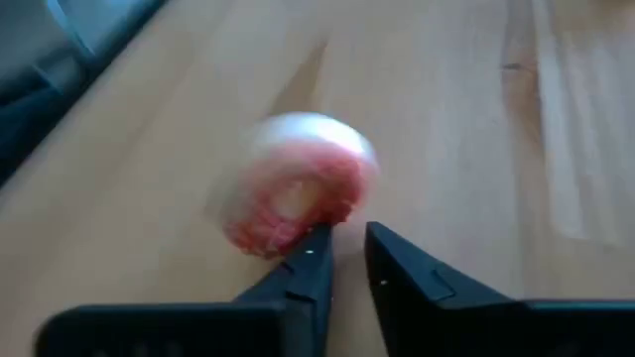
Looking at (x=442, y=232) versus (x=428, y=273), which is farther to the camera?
(x=442, y=232)

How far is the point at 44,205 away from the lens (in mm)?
132

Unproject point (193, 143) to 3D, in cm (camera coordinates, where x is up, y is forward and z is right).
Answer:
(1.6, 13.7, -5.5)

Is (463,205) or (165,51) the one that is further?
(165,51)

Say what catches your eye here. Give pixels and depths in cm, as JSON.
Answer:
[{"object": "pink donut", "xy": [297, 193], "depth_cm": 9.4}]

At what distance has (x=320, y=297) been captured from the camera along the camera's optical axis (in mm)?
69

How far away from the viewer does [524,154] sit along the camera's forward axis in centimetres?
11.1

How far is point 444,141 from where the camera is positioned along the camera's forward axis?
0.12m

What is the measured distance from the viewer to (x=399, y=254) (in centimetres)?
7.9

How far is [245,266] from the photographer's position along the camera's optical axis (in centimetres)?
10.5

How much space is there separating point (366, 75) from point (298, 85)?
3.1 centimetres

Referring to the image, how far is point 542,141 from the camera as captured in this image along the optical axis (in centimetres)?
11.3

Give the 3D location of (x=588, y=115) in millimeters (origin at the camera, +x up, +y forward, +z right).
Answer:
(24, 116, 96)

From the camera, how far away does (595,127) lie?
112 millimetres

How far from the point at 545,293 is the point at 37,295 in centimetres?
16.3

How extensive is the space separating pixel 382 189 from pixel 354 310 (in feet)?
0.13

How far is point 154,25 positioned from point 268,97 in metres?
0.11
